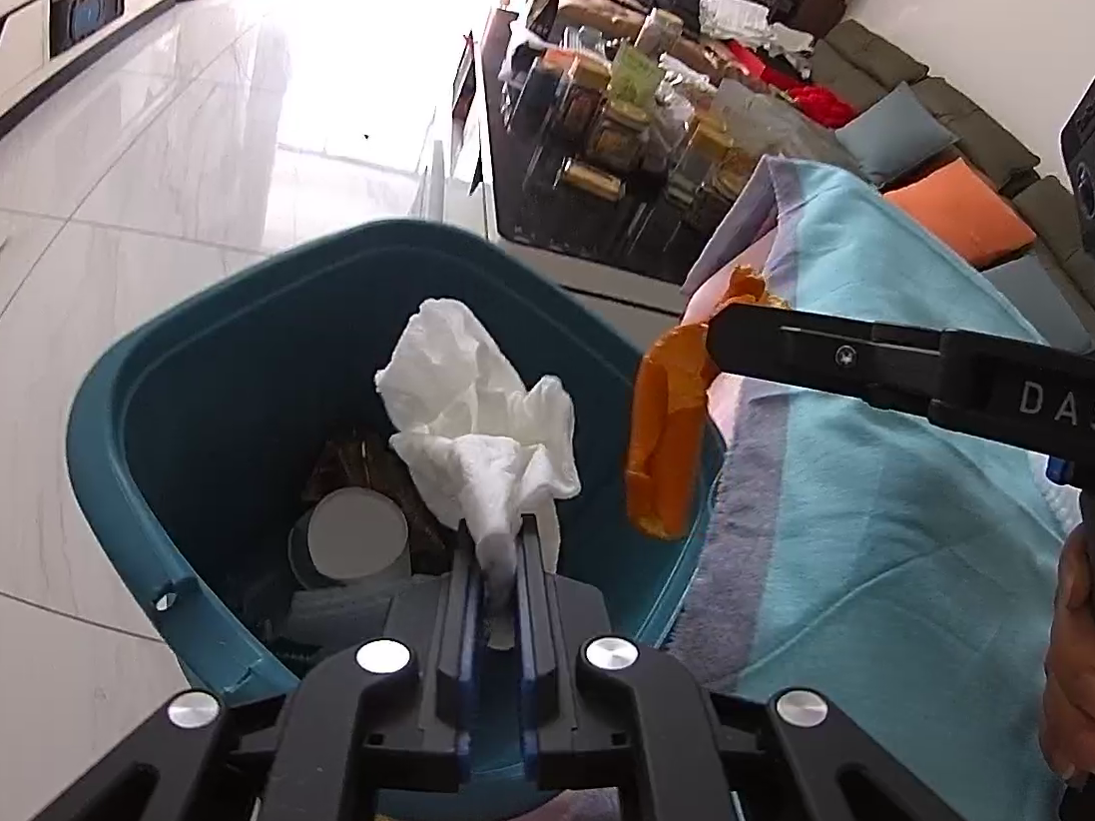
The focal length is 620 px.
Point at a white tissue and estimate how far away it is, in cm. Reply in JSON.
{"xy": [486, 443], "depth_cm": 12.7}
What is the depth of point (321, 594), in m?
0.270
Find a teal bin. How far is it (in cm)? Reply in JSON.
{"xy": [203, 421], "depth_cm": 21.4}
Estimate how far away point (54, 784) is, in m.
0.453
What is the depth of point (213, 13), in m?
1.956
